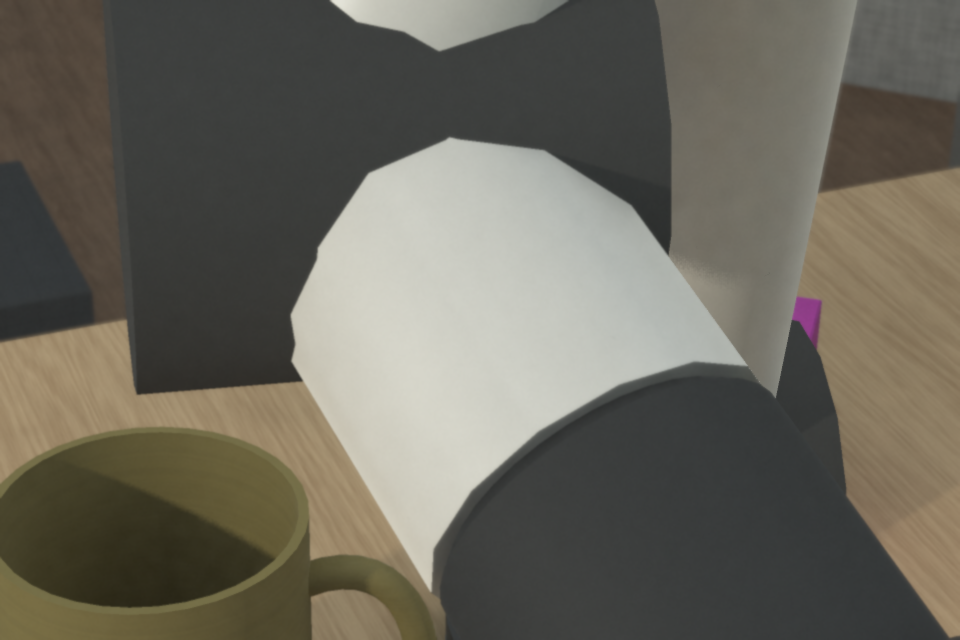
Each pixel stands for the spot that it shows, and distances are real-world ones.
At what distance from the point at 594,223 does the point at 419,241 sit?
0.024 meters

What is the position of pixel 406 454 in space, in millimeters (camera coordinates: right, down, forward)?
(-10, 18, 325)

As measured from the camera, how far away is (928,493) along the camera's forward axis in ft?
2.915

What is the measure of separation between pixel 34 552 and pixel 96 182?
7.999ft

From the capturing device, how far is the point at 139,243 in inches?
13.06

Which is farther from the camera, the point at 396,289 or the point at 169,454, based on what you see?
the point at 169,454

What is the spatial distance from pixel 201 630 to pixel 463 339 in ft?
1.113

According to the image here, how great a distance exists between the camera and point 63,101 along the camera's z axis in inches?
130.40

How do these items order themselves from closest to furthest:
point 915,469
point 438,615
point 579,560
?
point 579,560 → point 438,615 → point 915,469

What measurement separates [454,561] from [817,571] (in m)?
0.049

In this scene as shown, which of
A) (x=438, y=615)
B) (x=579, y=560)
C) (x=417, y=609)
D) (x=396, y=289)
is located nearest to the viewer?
(x=579, y=560)

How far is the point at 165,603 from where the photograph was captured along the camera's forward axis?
74.2cm

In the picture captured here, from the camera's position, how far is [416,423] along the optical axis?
32.3cm

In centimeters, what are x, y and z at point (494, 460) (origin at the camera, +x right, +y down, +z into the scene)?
(0.2, 1.8, 31.4)

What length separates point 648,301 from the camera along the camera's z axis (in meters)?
0.324

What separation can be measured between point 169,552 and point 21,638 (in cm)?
8.6

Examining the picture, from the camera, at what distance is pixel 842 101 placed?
132.16 inches

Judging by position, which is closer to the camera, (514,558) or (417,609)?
(514,558)

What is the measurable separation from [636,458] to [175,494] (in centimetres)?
43.0

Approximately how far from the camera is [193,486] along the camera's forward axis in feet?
2.358

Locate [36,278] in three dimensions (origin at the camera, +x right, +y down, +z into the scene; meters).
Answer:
(-0.406, -0.038, 2.204)

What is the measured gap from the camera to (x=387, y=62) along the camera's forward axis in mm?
336

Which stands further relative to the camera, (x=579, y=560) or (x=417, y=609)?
(x=417, y=609)
